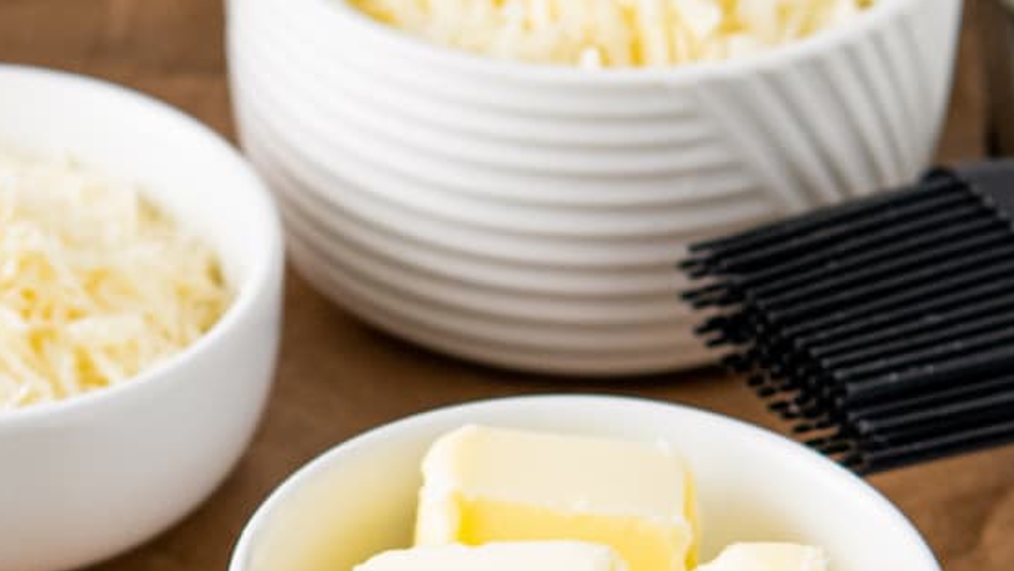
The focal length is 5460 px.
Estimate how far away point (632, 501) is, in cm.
69.0
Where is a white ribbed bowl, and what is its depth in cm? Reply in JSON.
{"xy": [560, 148], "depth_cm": 75.7}
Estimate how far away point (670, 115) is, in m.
0.755
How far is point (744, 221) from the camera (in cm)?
76.9
